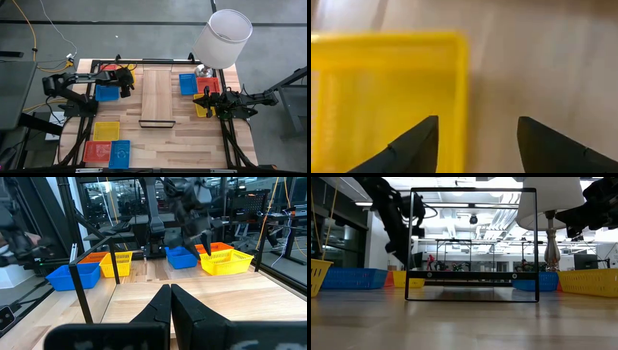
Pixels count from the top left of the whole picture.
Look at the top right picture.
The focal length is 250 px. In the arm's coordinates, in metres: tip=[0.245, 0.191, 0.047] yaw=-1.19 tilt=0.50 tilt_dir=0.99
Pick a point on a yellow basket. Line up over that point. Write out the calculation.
Yellow basket: pixel (352, 98)
Where the gripper would land: (503, 118)
Gap right in the image ≈ -0.121 m
Gap up in the image ≈ 0.014 m
Image right, in the arm's axes = (cos(yaw), sin(yaw)) = (cos(-1.19), sin(-1.19)) = (0.372, -0.928)
Image up, in the arm's axes = (-sin(yaw), cos(yaw)) = (0.928, 0.372)
Move = gap right × image right + gap up × image up = -0.121 × (0.372, -0.928) + 0.014 × (0.928, 0.372) = (-0.032, 0.117) m
New position = tip + move = (0.245, 0.191) + (-0.032, 0.117) = (0.213, 0.308) m
Length of the move = √((-0.032)² + 0.117²) = 0.121 m
Lined up before the move (within 0.02 m)? 0.121 ≥ 0.02, so no
